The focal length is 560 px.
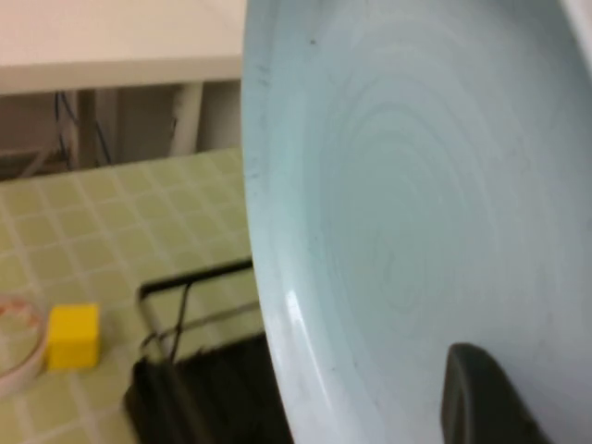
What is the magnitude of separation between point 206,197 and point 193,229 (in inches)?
2.02

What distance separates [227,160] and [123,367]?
0.288 metres

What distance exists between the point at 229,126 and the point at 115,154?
60.5cm

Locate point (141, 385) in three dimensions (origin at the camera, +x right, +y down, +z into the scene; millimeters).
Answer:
(-111, 110, 410)

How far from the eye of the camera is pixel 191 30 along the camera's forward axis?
30.12 inches

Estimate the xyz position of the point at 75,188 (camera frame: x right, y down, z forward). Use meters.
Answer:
(-0.219, -0.046, 0.565)

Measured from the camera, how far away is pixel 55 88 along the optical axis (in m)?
0.652

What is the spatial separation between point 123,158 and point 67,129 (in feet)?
0.766

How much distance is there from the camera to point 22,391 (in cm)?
40.3

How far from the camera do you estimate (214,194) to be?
0.594 metres

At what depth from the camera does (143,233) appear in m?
0.535

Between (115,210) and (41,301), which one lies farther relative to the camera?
(115,210)

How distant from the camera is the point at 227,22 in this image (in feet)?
2.604

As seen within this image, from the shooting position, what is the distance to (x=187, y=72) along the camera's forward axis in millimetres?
724

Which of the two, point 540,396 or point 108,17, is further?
point 108,17

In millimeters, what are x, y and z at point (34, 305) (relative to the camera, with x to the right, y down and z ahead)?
(-209, 58, 456)

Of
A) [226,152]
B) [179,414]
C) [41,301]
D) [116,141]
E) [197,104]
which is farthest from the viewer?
[116,141]

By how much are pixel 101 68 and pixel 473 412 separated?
2.197 feet

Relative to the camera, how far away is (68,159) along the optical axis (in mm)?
1460

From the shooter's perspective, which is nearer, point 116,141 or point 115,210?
point 115,210

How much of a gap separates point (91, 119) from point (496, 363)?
1358 millimetres

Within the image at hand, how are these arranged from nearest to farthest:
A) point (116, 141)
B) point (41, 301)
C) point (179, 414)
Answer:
point (179, 414) → point (41, 301) → point (116, 141)

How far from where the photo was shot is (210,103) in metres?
0.854
